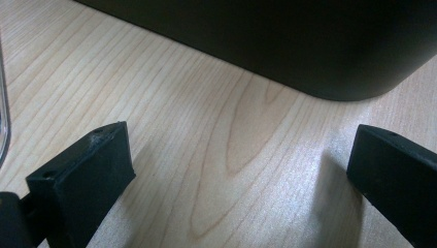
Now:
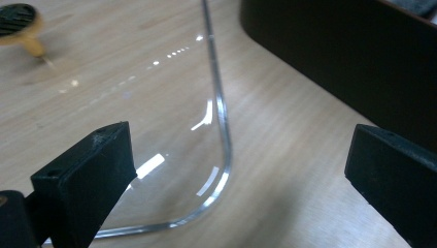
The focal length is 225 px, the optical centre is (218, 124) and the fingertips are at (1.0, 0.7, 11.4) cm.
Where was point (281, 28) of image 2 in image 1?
out of view
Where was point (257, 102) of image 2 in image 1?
[51, 61]
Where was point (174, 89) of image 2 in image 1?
out of view
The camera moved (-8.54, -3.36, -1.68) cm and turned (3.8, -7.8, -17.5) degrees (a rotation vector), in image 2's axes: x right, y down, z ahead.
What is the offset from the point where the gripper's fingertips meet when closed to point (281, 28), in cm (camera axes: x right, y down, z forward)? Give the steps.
In image 1: out of view, so can't triangulate
Depth by eye ≈ 15.0 cm
Right of the camera = (x - centre x) · depth / focal length = (281 - 218) · 15.0 / 225 = 4.2 cm
Down from the camera = (y - centre y) · depth / focal length = (28 - 124) · 15.0 / 225 = -6.4 cm
Offset = (right, down, depth) - fingertips = (4.2, -6.4, 15.0) - (1.0, 0.7, 11.4) = (3.2, -7.1, 3.6) cm
If I closed now, would that point be between the fingertips? no
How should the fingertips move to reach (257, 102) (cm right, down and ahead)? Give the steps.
In image 1: (51, 61)
Lens distortion: small
Corrected for the turn = (51, 61) rotated by (-3.8, 7.8, 17.5) degrees = (118, 43)
Disparity in x = 118 - 257 = -139 px
Pixels from centre = 118 - 218 = -100 px
Depth = (focal length · move right - pixels from centre · move ahead) / disparity = (225 · (-8.54) - (-100) · (-1.68)) / (-139) = (-1921.5 - 168) / (-139) = -2089.5 / (-139) = 15.0 cm
Right of the camera = (x - centre x) · depth / focal length = (257 - 218) · 15.0 / 225 = 2.6 cm
Down from the camera = (y - centre y) · depth / focal length = (102 - 124) · 15.0 / 225 = -1.5 cm
Offset = (right, down, depth) - fingertips = (2.6, -1.5, 15.0) - (1.0, 0.7, 11.4) = (1.6, -2.2, 3.6) cm
If I closed now, would that point be between the fingertips? no
